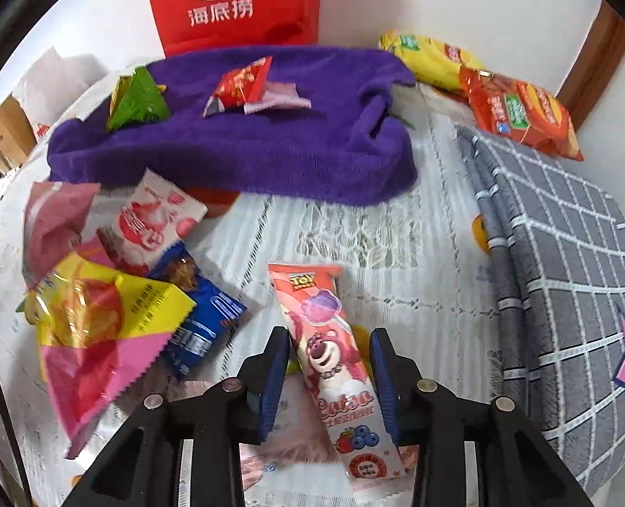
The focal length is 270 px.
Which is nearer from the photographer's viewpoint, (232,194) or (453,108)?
(232,194)

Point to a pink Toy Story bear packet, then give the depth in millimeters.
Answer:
(331, 353), 102 millimeters

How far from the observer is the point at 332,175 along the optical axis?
0.15 metres

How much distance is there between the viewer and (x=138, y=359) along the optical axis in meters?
0.09

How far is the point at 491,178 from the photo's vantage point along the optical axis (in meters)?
0.16

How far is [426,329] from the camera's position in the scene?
0.13 metres

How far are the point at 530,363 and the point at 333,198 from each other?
157mm

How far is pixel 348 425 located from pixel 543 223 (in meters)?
0.18

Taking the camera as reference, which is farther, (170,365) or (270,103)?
(270,103)

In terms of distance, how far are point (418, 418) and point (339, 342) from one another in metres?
0.05

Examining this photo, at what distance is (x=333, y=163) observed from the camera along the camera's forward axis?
145mm

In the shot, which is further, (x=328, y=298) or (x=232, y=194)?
(x=232, y=194)

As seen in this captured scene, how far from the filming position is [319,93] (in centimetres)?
23.1

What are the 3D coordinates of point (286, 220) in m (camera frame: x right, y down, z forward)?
(-0.016, -0.021, 0.163)

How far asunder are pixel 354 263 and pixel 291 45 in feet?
1.02

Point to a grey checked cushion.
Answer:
(575,284)

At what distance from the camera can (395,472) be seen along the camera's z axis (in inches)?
2.94

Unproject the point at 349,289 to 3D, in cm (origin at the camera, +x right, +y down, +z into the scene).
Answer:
(2.0, 2.0, 14.2)

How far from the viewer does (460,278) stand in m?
0.14
